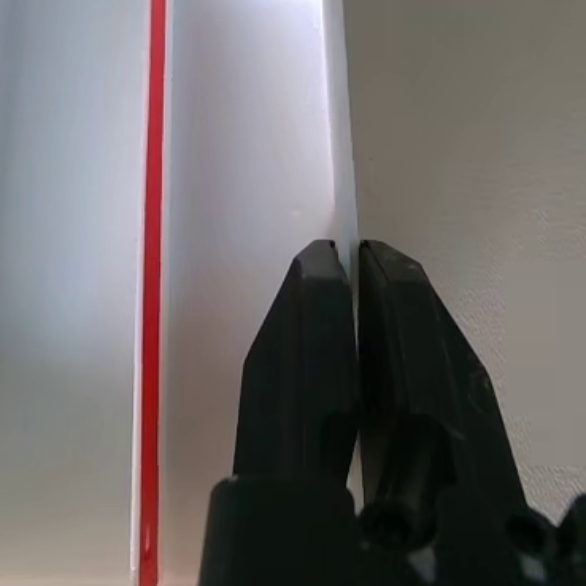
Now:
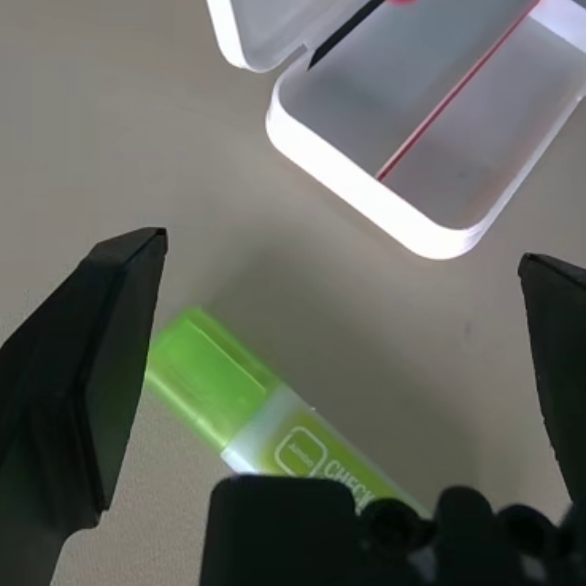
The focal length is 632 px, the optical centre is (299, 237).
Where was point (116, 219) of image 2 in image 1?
out of view
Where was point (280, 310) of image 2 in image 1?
out of view
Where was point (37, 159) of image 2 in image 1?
out of view
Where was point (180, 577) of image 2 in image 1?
out of view
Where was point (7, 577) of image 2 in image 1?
on the gripper
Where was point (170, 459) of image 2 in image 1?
out of view
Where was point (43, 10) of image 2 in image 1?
out of view
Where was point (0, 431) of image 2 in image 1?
on the gripper
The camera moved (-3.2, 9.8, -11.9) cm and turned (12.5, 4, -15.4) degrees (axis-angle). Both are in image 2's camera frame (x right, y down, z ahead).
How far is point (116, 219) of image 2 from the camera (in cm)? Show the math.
In image 1: out of view, so can't triangulate
Depth ≈ 19.7 cm
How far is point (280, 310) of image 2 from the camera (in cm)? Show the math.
In image 1: out of view, so can't triangulate
Depth ≈ 19.2 cm
